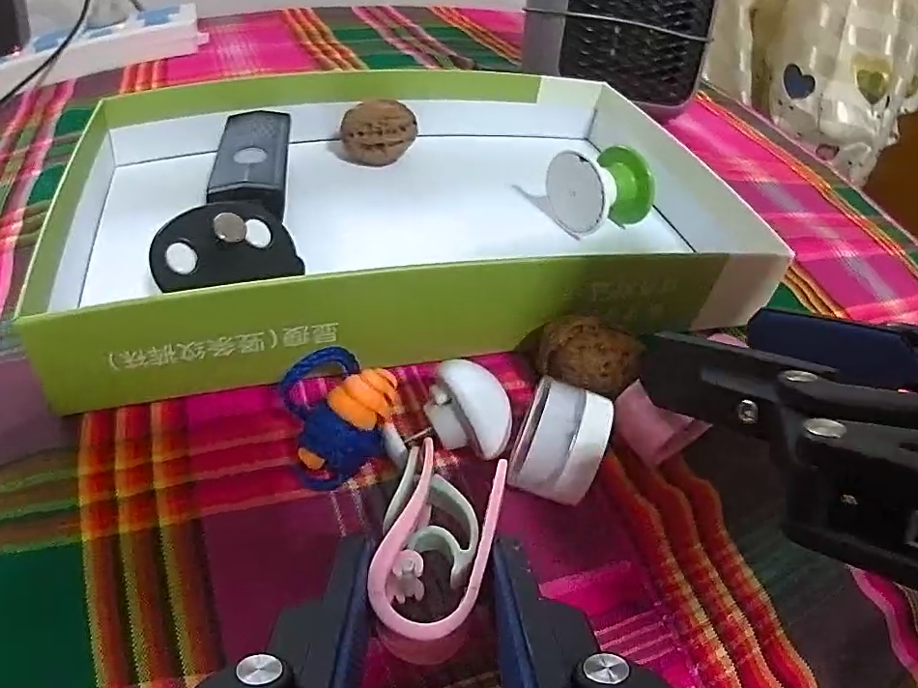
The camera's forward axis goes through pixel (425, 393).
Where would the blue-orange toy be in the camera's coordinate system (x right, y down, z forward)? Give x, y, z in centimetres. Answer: (-1.9, 0.7, 13.1)
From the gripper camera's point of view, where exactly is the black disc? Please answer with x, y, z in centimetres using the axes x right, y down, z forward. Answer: (-5.9, -4.0, 15.9)
